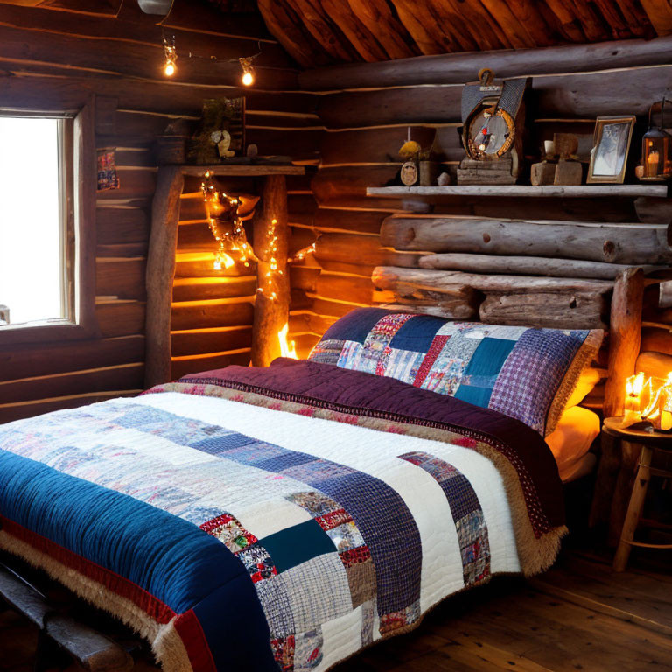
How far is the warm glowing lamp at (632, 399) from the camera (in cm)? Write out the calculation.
Endpoints: (635, 374), (630, 425)
Actual size ≈ 22.2 cm
Size in the image = √((635 - 630)² + (425 - 374)²) = 51 px
Focal length ≈ 900 px
Depth = focal length · actual size / size in the image = 900 · 22.2 / 51 = 391.8 cm
